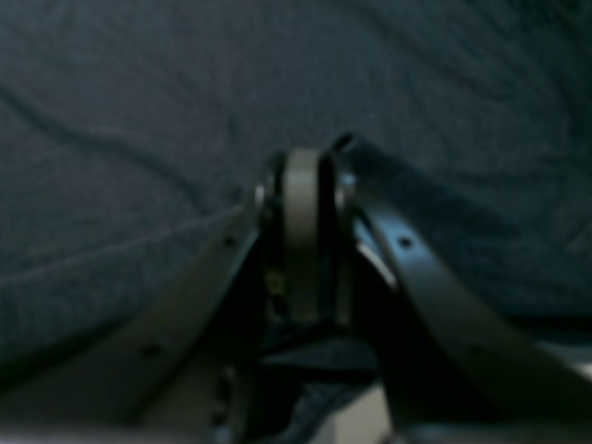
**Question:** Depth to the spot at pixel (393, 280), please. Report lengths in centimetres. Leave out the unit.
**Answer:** 7.4

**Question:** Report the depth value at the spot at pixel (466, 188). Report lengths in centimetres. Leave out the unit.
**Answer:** 18.6

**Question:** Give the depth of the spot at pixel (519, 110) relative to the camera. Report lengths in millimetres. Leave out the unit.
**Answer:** 203

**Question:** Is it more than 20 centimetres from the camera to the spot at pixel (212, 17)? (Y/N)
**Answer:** Y

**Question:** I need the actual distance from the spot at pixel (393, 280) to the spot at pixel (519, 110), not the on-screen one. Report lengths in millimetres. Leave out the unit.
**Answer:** 178

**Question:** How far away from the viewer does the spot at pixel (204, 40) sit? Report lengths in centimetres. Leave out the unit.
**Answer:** 24.2

